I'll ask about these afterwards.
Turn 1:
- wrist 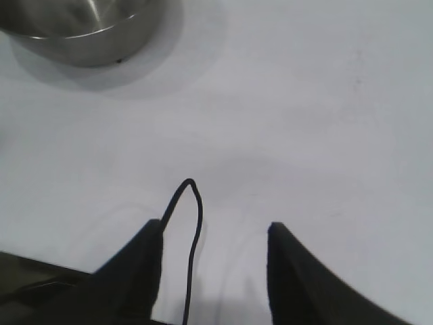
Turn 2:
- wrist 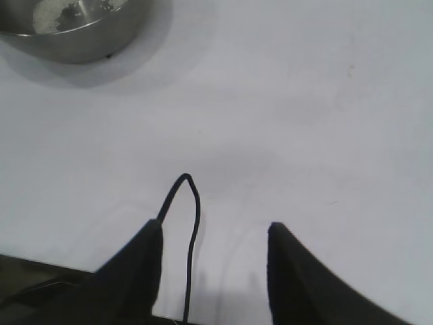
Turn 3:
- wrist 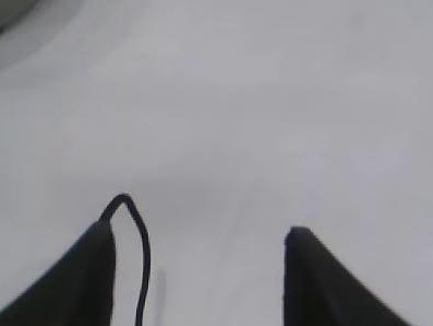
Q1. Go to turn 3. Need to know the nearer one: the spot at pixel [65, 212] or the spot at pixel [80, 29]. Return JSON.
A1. {"answer": "spot at pixel [65, 212]"}

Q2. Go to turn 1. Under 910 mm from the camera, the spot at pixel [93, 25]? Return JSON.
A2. {"answer": true}

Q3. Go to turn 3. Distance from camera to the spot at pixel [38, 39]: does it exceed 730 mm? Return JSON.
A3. {"answer": false}

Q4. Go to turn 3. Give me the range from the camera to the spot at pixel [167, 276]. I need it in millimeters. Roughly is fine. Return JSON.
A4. {"answer_mm": 298}

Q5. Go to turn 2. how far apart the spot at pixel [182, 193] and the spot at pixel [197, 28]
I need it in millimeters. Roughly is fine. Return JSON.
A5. {"answer_mm": 180}

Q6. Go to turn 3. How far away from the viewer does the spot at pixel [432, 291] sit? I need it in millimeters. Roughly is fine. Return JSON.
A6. {"answer_mm": 296}

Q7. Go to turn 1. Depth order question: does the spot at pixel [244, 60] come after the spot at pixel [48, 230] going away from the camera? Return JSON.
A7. {"answer": true}

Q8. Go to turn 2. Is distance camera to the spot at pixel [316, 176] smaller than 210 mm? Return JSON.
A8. {"answer": false}

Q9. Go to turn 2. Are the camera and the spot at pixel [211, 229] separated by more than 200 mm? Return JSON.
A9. {"answer": true}

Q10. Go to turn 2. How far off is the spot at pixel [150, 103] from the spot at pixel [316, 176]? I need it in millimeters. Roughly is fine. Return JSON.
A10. {"answer_mm": 165}

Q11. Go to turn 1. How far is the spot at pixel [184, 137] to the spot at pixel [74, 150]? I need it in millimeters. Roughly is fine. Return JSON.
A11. {"answer_mm": 98}

